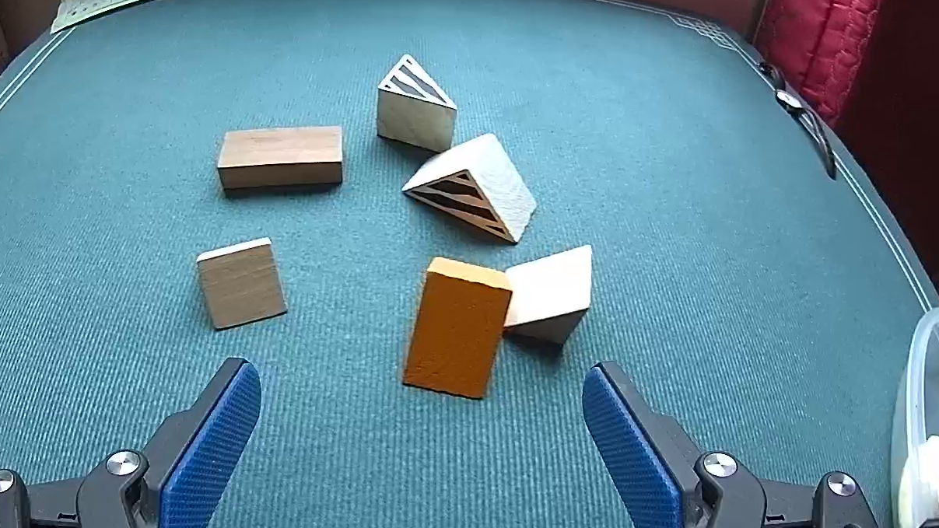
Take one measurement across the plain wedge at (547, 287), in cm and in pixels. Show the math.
Actual span ~ 3.5 cm
Edge pixels: (547, 346), (548, 256)
Apparent span = sqrt((548 - 547)**2 + (346 - 256)**2) = 90 px
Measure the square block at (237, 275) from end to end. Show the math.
Actual span ~ 3.0 cm
Edge pixels: (230, 246), (250, 323)
Apparent span = sqrt((250 - 230)**2 + (323 - 246)**2) = 80 px
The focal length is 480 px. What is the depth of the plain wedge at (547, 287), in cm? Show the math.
Depth = focal length * actual span / apparent span = 480 * 3.5 / 90 = 18.7 cm
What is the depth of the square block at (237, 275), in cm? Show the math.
Depth = focal length * actual span / apparent span = 480 * 3.0 / 80 = 18.0 cm
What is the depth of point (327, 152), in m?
0.219
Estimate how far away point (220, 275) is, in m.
0.167
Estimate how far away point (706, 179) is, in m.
0.257
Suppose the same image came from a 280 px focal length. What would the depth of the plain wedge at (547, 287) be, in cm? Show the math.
Depth = focal length * actual span / apparent span = 280 * 3.5 / 90 = 10.9 cm
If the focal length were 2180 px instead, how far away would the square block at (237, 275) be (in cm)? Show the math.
Depth = focal length * actual span / apparent span = 2180 * 3.0 / 80 = 81.8 cm
